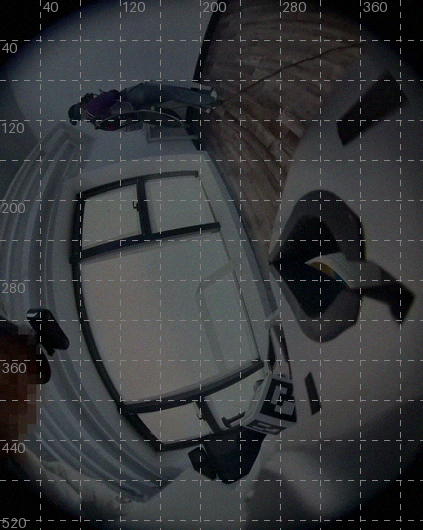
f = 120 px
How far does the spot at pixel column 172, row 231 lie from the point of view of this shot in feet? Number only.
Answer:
4.1
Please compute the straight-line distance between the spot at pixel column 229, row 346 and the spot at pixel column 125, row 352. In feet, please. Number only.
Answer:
3.6
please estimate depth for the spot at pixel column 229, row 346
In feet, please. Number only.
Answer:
3.9
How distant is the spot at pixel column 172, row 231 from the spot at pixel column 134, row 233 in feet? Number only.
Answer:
1.4
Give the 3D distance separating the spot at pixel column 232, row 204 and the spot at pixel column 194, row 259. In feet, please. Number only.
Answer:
2.3
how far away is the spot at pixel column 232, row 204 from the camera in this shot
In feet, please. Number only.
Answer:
3.8
